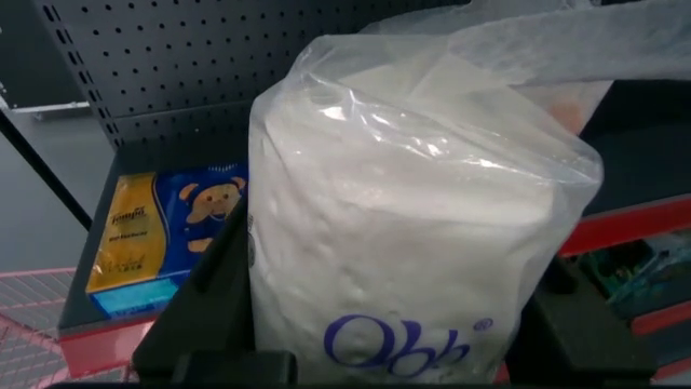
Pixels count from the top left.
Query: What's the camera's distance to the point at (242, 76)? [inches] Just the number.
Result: 19.5
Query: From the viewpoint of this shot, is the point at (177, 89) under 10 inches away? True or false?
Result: false
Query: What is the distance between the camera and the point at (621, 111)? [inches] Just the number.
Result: 22.7
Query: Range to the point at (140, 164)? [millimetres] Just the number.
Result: 474
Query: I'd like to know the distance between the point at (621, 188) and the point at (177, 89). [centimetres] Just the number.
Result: 58.8
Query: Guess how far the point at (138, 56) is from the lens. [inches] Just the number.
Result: 17.7
